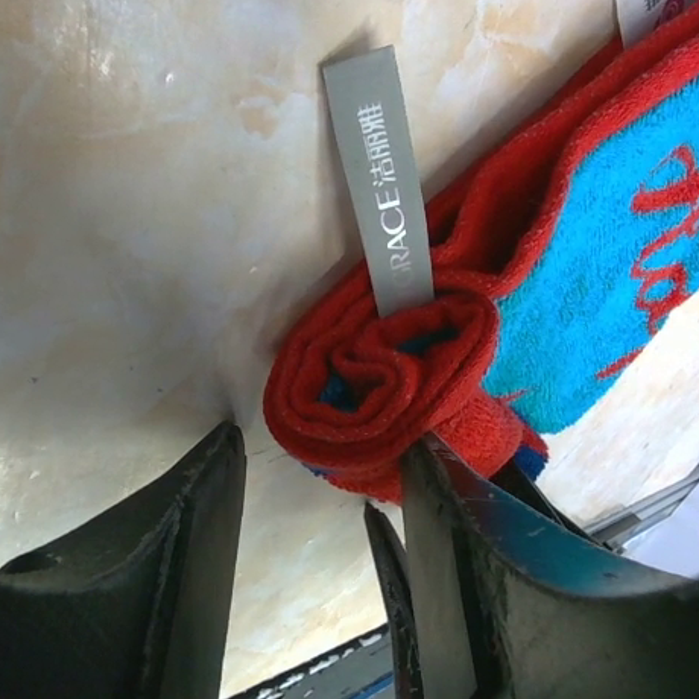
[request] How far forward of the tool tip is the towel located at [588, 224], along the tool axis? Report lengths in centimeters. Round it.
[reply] Approx. 5 cm
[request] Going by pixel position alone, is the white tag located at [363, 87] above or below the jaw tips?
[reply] Above
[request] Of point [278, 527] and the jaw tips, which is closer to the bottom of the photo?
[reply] Point [278, 527]
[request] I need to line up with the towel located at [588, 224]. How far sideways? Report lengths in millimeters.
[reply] Right by 67 mm
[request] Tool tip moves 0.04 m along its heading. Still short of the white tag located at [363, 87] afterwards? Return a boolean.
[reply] False
